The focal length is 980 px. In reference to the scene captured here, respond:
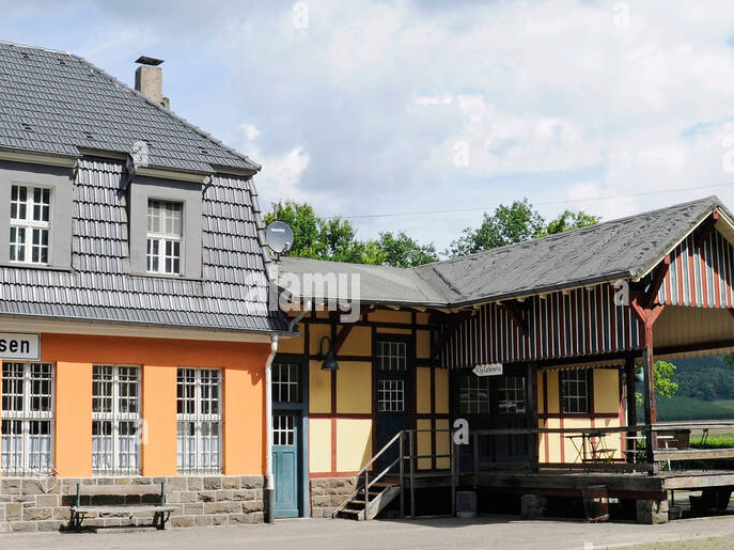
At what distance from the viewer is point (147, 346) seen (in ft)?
60.2

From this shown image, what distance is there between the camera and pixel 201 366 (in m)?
19.0

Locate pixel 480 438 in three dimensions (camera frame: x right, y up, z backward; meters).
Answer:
(2.72, -3.95, -23.68)

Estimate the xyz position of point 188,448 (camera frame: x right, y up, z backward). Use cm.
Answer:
(-345, -335, -1865)

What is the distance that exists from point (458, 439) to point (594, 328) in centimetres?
491

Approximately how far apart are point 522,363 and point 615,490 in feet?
13.6

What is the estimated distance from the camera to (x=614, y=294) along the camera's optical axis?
62.4ft

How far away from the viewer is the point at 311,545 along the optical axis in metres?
15.2

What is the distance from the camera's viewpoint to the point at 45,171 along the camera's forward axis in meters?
18.0

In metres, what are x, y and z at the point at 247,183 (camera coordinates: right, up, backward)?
(-2.52, 1.91, -20.66)

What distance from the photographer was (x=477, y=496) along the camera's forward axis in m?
22.0

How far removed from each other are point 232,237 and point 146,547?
738cm

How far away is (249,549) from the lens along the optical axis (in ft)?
47.6

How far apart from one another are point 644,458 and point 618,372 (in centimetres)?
499

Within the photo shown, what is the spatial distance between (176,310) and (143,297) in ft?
2.23

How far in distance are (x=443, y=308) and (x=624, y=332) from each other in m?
4.39

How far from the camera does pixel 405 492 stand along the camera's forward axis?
2166 cm

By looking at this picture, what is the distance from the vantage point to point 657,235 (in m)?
19.5

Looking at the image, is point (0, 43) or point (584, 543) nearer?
point (584, 543)

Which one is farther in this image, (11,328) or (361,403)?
(361,403)
